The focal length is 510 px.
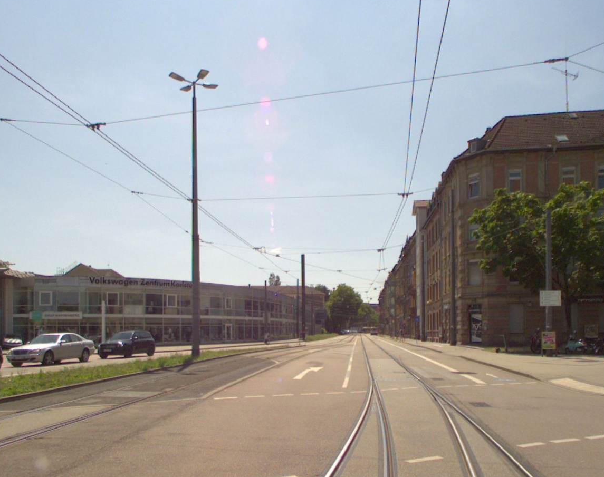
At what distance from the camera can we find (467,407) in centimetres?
1016

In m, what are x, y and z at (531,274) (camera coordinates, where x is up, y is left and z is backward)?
(-2.55, -15.15, -34.98)

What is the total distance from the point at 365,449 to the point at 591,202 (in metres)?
30.3

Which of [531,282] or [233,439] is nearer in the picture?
[233,439]

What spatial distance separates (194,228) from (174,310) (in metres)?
32.3

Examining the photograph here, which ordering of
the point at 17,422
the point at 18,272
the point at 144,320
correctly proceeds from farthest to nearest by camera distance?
the point at 144,320 > the point at 18,272 > the point at 17,422

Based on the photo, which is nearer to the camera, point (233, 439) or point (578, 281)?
point (233, 439)

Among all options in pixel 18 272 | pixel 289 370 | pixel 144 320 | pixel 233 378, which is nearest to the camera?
pixel 233 378

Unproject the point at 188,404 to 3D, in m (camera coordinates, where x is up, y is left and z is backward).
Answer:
(-3.34, 2.36, -9.97)

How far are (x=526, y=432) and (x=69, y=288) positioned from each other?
52.2 m

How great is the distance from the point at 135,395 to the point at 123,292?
148 feet

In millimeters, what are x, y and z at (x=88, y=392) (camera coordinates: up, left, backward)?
(-3747, 5306, -11946)

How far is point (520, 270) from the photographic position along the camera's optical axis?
34.7m

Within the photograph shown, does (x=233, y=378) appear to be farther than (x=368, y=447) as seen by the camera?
Yes

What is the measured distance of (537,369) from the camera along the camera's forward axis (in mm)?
19343

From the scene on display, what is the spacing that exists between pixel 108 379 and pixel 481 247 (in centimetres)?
2873

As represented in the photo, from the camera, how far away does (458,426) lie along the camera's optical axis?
802cm

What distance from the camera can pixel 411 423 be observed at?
8.20 m

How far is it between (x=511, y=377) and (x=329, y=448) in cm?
1362

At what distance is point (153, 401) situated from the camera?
1037 cm

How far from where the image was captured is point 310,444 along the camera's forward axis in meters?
6.49

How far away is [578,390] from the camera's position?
13.7m

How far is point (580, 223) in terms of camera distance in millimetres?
36101
